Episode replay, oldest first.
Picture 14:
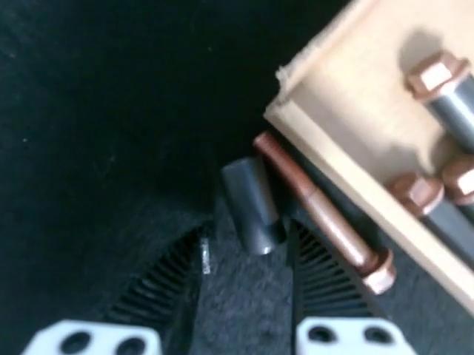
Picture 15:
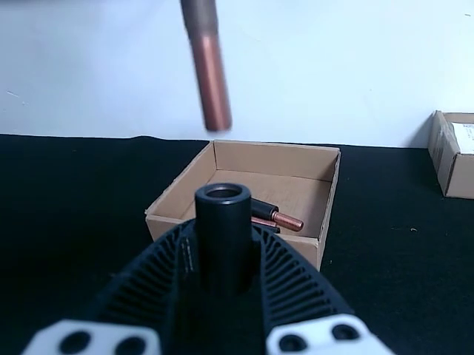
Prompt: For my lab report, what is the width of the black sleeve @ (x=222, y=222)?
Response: 2 cm

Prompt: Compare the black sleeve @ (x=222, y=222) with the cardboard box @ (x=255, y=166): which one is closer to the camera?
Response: The black sleeve

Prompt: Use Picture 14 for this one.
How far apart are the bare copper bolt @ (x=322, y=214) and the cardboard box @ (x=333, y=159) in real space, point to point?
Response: 3 cm

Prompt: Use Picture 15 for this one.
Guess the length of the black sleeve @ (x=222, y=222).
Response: 4 cm

